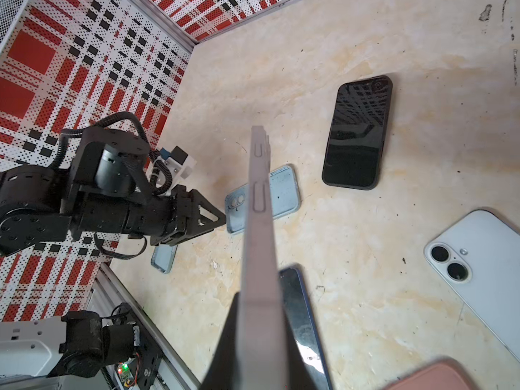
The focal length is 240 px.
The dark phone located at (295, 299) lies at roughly 313mm from the camera.
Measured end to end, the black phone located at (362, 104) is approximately 147mm.
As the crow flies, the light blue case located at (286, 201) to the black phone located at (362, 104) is 171mm.
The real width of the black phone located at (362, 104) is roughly 74mm.
